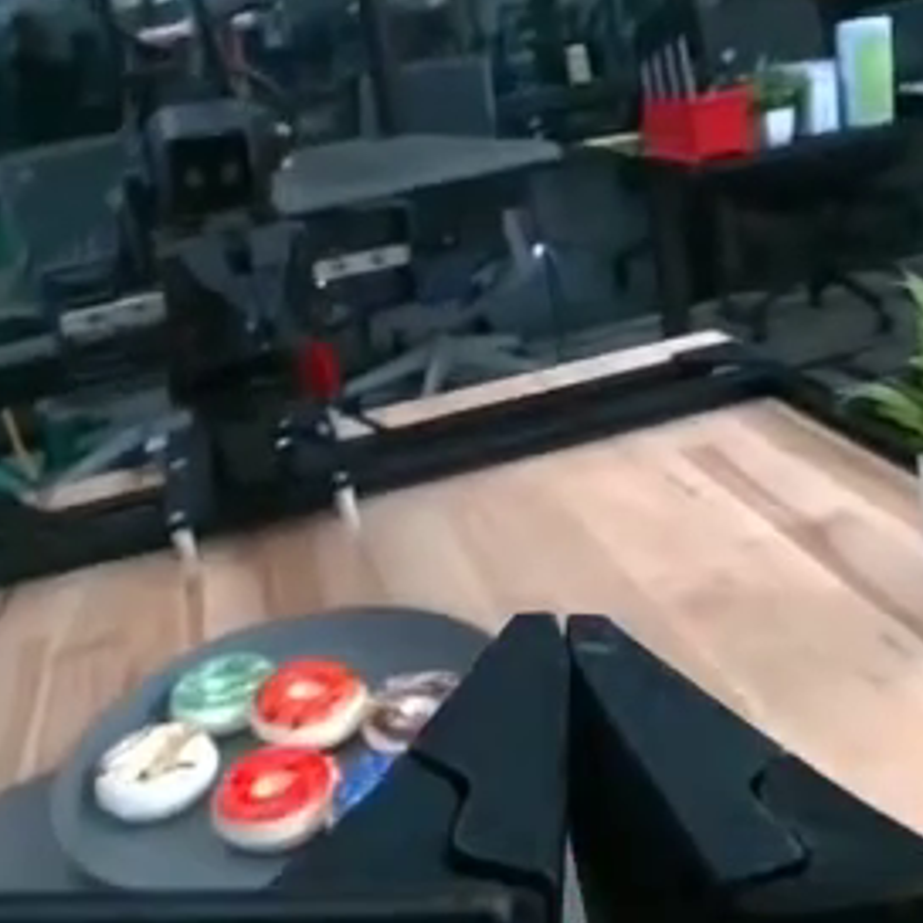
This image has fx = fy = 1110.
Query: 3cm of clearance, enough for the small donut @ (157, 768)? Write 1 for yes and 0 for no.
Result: 0
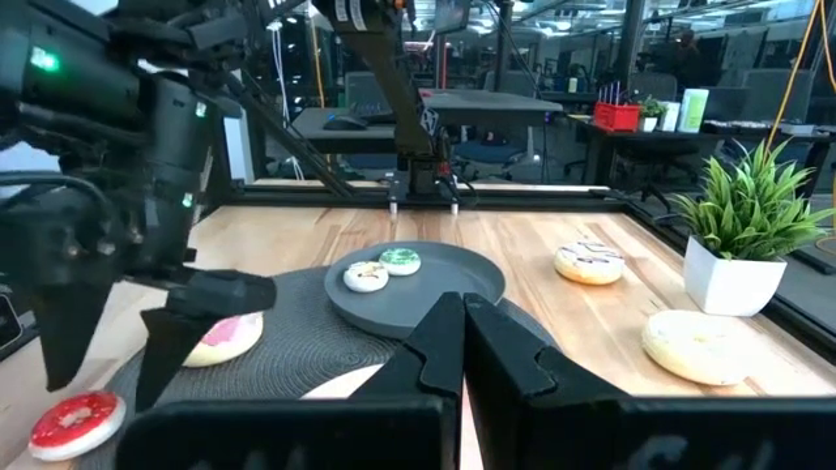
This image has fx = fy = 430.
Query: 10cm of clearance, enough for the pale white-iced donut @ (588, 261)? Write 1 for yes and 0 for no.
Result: 1
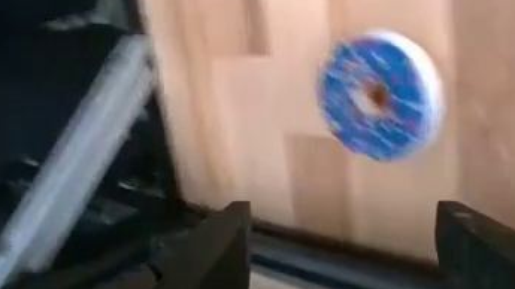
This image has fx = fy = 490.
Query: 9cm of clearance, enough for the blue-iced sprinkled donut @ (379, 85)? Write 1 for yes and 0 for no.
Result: 1
